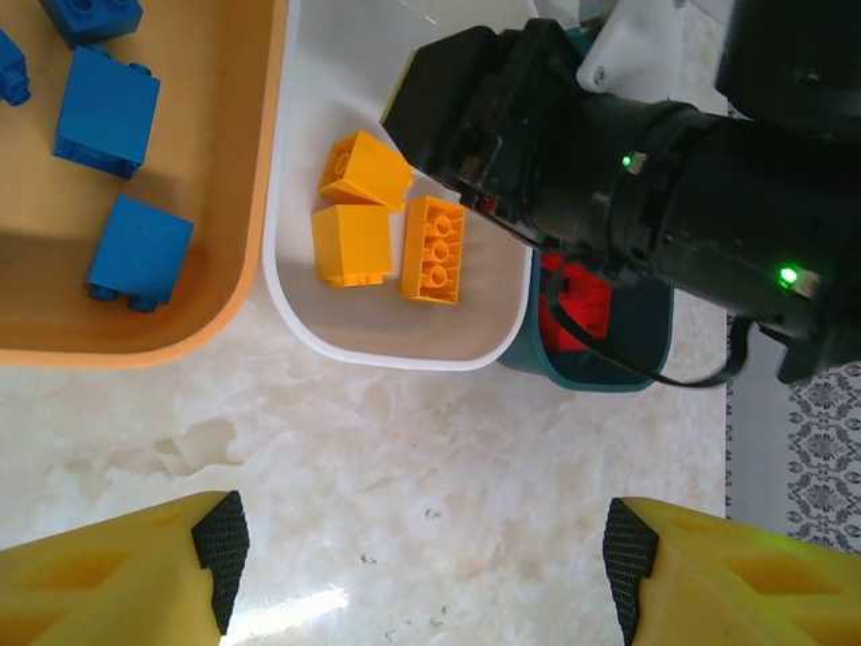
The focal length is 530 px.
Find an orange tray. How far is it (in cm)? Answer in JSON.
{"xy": [213, 53], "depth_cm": 26.7}
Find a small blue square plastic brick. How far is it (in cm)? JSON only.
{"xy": [144, 241], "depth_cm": 22.3}
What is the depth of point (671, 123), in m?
0.161
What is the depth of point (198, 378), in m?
0.269
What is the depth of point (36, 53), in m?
0.226
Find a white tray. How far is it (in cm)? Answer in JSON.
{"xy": [347, 53], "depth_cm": 31.6}
